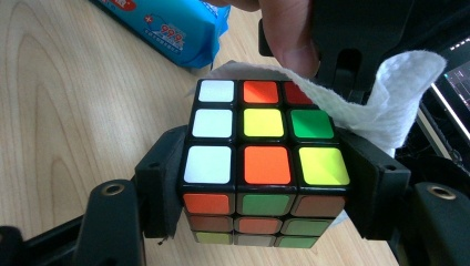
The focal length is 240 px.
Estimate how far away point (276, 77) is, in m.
0.13
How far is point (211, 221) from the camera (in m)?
0.09
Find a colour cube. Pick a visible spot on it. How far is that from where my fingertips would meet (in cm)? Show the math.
Where the fingertips would meet: pixel (253, 146), depth ≈ 11.2 cm
Colour cube: pixel (261, 161), depth ≈ 8.5 cm
Forward = object depth - fingertip depth = 8.5 - 11.2 = -2.7 cm
Right of the fingertips ≈ 0.0 cm
Down from the fingertips ≈ 0.3 cm
Distance = √(forward² + right² + down²) = √((-2.7)² + 0.0² + 0.3²) = 2.7 cm
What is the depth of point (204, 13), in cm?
21.4
